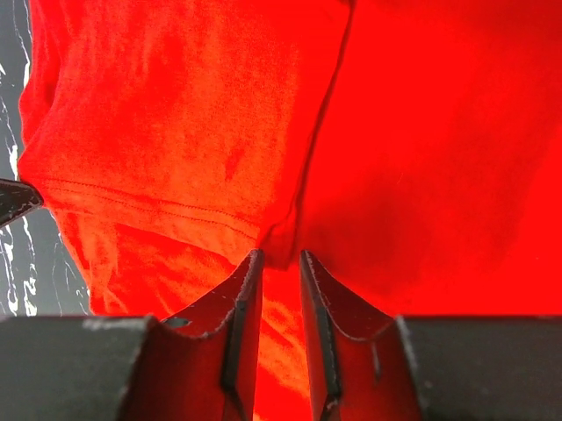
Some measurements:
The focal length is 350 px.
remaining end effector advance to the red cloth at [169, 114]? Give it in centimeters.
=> 6.7
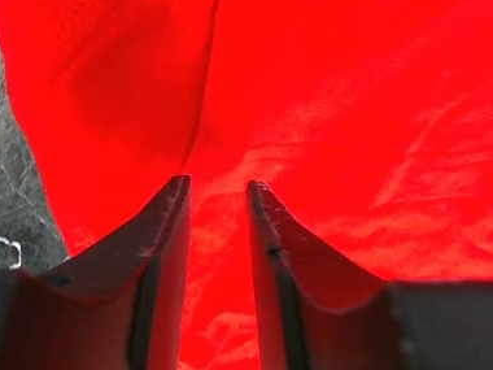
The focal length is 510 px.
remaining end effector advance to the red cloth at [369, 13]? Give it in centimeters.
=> 4.3
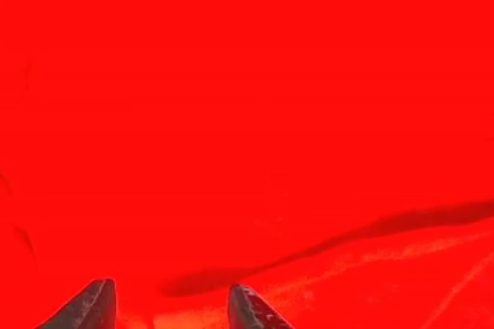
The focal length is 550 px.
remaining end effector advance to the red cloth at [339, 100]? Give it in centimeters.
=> 5.6
